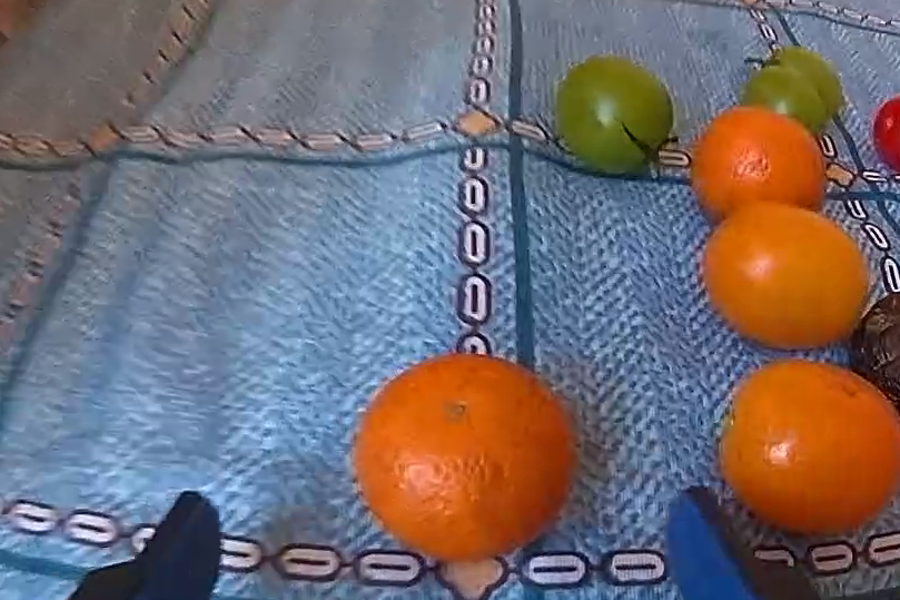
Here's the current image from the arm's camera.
To line the green tomato at pixel (812,64) up horizontally with the green fruit at pixel (614,109) in the image, which way should it not slide, left or right?
[a] right
[b] left
a
If this image were mirrored left-to-right, would the green tomato at pixel (812,64) then be to the left or right of the green fruit at pixel (614,109)?
[a] right
[b] left
b
